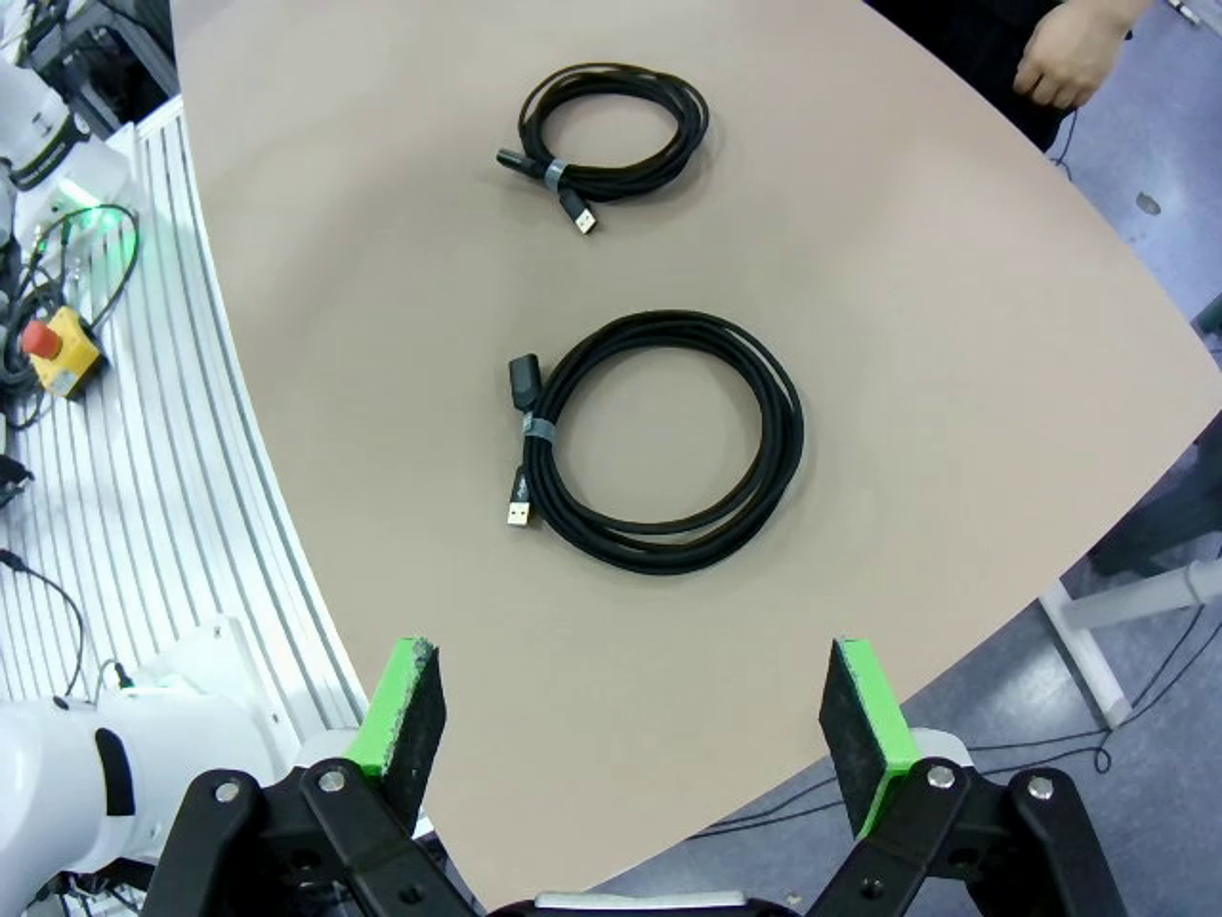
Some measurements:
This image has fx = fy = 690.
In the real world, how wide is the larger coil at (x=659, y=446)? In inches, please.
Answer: About 5.7 inches.
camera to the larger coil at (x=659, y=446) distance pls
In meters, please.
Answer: It's about 0.387 meters away.
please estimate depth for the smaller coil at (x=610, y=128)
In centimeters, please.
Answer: Roughly 46.1 centimeters.
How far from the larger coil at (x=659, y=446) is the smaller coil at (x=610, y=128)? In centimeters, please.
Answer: 24.9 centimeters
